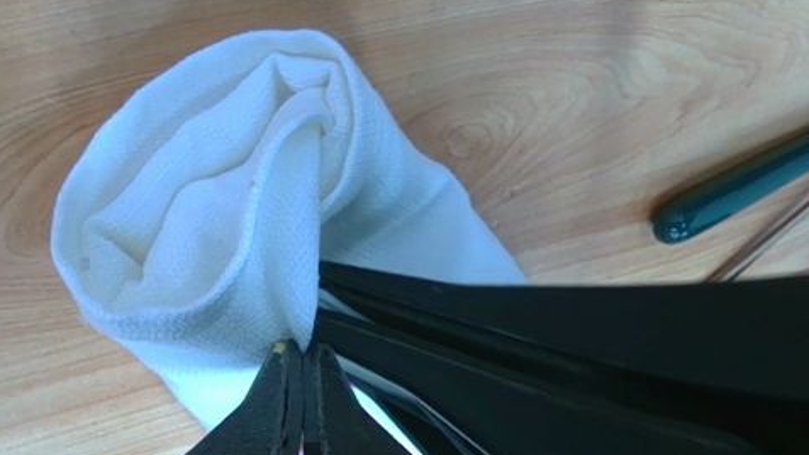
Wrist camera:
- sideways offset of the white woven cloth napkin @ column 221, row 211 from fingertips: Left by 1.6 cm
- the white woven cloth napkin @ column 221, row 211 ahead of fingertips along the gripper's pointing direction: 1.6 cm
